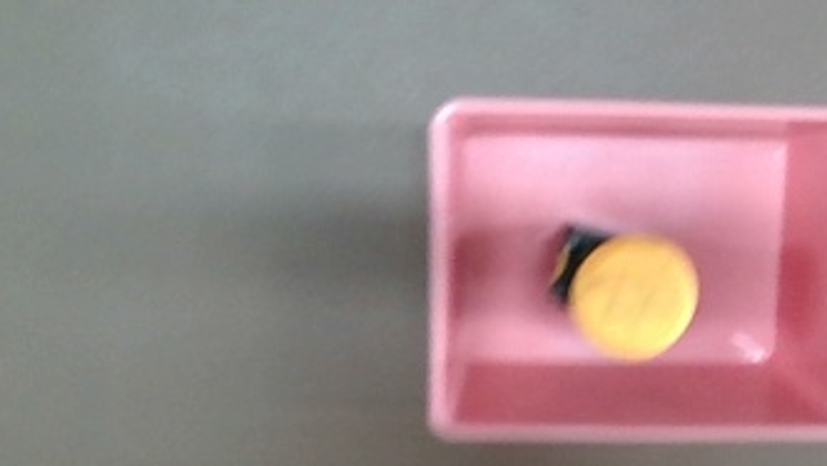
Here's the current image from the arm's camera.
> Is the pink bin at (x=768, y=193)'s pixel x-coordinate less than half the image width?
no
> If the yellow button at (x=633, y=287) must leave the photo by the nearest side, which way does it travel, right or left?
right
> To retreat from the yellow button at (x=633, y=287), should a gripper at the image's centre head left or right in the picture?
left
